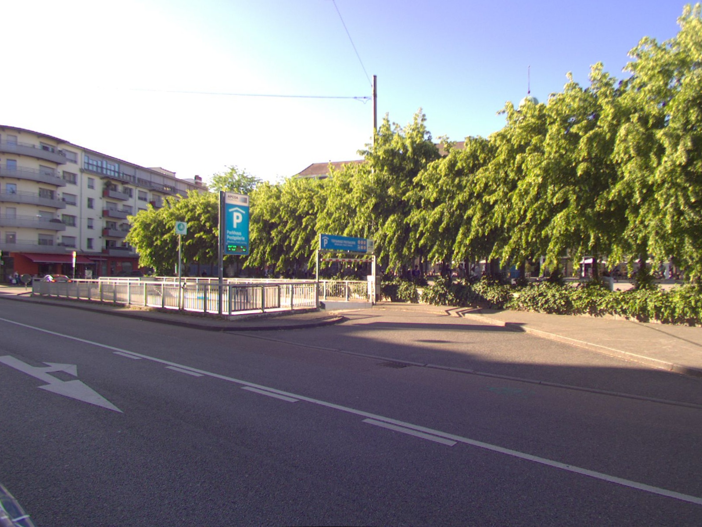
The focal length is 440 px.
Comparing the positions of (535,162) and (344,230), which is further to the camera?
(344,230)

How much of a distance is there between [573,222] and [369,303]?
33.2ft

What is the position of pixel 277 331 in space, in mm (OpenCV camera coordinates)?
(-2019, 1805, 11919)

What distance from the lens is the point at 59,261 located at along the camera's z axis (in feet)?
177

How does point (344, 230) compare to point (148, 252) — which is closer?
point (344, 230)

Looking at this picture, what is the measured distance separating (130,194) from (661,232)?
7235cm

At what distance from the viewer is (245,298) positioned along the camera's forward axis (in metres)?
13.7

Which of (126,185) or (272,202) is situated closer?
(272,202)

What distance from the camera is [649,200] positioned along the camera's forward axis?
40.6ft

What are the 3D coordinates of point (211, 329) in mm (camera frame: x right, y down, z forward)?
(-3919, 1796, 12106)

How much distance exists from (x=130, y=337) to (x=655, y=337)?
12079 mm

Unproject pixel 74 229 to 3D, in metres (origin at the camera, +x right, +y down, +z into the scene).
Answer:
(-37.77, -4.57, 58.29)

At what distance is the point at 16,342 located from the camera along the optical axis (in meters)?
9.09

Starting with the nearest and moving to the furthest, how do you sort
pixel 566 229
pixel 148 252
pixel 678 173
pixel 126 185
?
pixel 678 173 < pixel 566 229 < pixel 148 252 < pixel 126 185

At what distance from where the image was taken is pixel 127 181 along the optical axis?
67725mm

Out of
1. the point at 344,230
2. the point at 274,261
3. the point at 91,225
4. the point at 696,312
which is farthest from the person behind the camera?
the point at 91,225

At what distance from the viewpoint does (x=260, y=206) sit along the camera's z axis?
2850 cm

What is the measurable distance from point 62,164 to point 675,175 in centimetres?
6377

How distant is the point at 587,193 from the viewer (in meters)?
13.1

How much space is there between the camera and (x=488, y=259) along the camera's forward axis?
18.0 metres

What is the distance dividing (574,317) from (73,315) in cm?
1757

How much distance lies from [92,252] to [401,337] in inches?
2491

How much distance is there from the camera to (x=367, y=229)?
2123 centimetres
